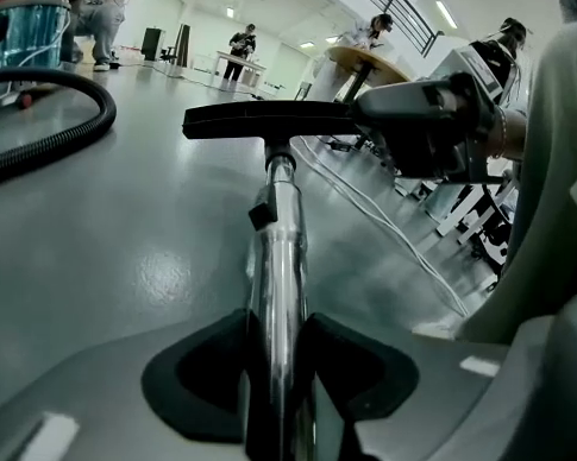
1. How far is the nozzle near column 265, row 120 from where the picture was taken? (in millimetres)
161 millimetres
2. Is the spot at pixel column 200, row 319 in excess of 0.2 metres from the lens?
no
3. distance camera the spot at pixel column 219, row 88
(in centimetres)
118.2 centimetres
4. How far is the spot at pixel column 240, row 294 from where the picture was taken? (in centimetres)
17.2 centimetres
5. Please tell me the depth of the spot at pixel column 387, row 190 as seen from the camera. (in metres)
0.830 metres
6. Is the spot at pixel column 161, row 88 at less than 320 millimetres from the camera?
no
